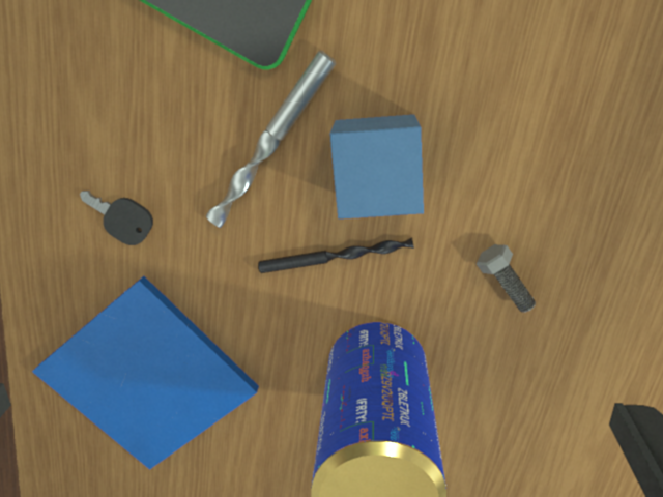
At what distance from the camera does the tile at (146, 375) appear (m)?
0.383 m
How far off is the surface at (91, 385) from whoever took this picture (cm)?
38.9 cm
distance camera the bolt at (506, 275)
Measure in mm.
330 mm
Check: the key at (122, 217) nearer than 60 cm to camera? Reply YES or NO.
YES
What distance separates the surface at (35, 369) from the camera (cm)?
38.7 cm
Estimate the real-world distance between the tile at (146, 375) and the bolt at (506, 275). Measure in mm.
249 mm
